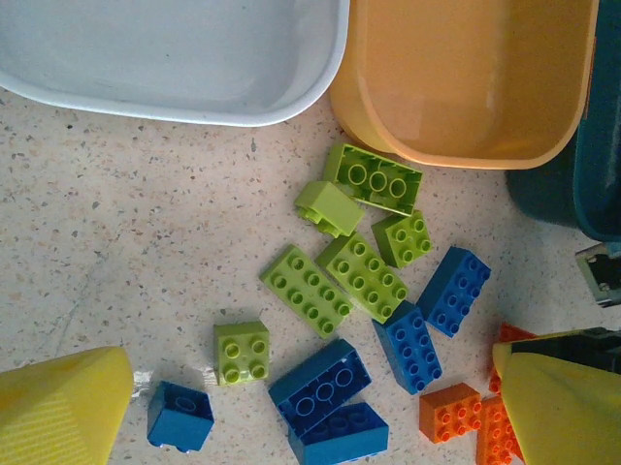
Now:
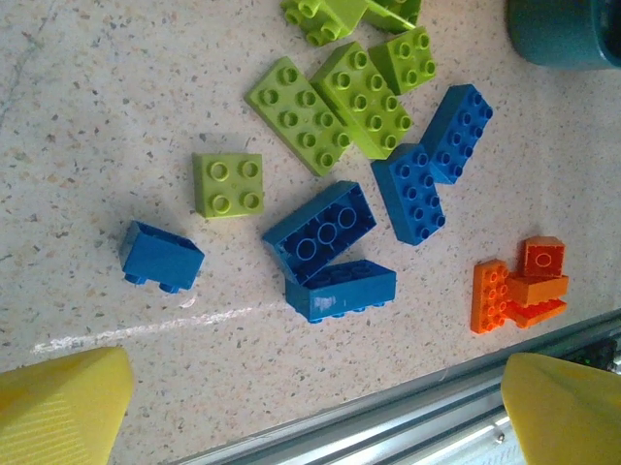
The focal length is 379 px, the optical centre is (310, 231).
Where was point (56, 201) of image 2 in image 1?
hidden
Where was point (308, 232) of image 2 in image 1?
[307, 391]
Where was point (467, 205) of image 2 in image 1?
[470, 347]
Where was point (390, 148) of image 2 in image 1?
[386, 317]
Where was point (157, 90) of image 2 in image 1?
[189, 280]
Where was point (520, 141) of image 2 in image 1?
[526, 285]
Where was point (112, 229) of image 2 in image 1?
[144, 388]
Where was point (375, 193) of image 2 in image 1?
[375, 344]
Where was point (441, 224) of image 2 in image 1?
[437, 375]
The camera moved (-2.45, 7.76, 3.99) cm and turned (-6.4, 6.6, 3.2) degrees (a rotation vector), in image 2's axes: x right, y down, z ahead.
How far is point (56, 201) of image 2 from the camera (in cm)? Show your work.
In image 1: hidden, so can't triangulate
Estimated depth ≈ 17.1 cm
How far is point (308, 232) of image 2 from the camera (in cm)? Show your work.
In image 1: (307, 391)
Lens distortion: small
With the camera's turn undone = (307, 391) rotated by (6.4, -6.6, -3.2) degrees = (272, 345)
Disparity in y = 345 - 232 = 113 px
Pixels from centre = 345 - 231 = 114 px
Depth = (focal length * move down - pixels from centre * move ahead) / disparity = (379 * 7.76 - 114 * 3.99) / 113 = (2941.04 - 454.86) / 113 = 2486.18 / 113 = 22.0 cm
